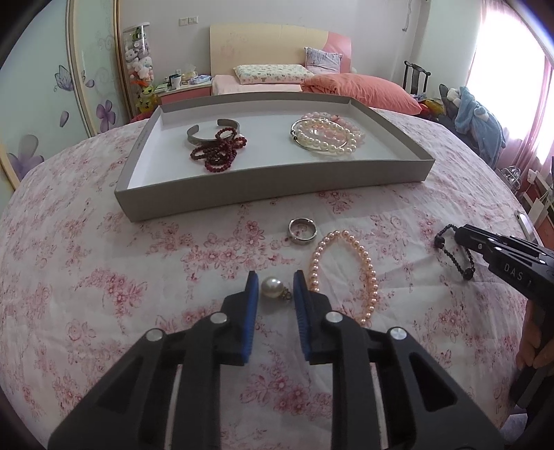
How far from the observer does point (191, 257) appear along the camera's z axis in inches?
5.40

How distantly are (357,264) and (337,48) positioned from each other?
8.114 ft

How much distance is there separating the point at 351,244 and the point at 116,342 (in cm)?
17.8

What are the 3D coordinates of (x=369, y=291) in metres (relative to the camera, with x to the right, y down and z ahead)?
(0.062, 0.044, 0.128)

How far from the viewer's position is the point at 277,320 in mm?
115

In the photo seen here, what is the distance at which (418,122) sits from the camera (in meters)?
0.407

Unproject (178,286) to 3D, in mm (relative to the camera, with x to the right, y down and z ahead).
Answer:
(-63, 39, 123)

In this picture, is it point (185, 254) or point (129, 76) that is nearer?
point (185, 254)

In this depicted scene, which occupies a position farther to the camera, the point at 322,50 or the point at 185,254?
the point at 322,50

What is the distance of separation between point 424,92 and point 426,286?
294.3 cm

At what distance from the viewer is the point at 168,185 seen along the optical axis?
0.133 metres

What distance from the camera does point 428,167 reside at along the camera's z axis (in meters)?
0.198

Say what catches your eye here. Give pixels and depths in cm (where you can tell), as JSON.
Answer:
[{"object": "dark red bead bracelet", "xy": [218, 152]}, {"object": "silver ring", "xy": [302, 231]}, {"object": "pink pearl bracelet", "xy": [343, 273]}, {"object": "white pearl bracelet", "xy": [325, 142]}, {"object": "silver cuff", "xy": [208, 132], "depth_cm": 24.8}, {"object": "white pearl pendant", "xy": [272, 287], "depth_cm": 12.0}]

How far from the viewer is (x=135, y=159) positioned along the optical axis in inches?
6.59

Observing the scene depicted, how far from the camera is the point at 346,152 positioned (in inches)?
9.10

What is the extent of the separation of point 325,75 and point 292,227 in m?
1.365

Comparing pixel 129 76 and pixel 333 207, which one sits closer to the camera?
pixel 333 207

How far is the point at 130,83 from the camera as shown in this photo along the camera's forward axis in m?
1.263
